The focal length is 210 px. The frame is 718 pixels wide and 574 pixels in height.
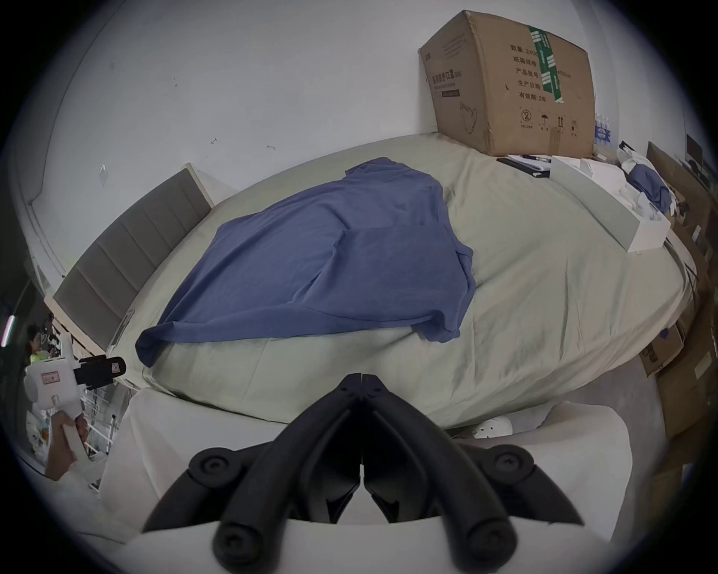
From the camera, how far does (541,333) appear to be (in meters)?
0.151

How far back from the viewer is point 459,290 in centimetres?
19.6

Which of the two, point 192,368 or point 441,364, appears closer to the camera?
point 441,364

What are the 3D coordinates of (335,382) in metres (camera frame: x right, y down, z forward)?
(-0.021, 0.086, 0.181)

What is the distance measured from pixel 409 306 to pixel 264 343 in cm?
17.2

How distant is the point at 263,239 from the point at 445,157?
549 millimetres

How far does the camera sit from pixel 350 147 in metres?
1.005

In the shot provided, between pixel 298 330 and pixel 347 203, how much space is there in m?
0.298

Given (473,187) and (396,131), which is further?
(396,131)

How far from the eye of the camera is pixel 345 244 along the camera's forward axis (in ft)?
0.933

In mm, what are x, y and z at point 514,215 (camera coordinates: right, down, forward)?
(254, -118, 273)

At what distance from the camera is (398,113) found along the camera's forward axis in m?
0.856

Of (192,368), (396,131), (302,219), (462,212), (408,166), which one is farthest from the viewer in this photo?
(396,131)

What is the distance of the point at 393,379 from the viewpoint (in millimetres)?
170

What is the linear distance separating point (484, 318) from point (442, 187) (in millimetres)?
276

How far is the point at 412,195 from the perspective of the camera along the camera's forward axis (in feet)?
1.214

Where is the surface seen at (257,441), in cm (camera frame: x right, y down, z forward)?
(-9.5, 14.5, 15.1)

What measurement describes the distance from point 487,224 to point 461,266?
0.392ft

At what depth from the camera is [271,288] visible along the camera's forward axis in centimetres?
29.2

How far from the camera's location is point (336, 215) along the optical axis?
0.399 m

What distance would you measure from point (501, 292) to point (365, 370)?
0.534 feet

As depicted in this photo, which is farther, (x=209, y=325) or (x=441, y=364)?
(x=209, y=325)

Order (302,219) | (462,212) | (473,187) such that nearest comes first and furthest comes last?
1. (462,212)
2. (473,187)
3. (302,219)
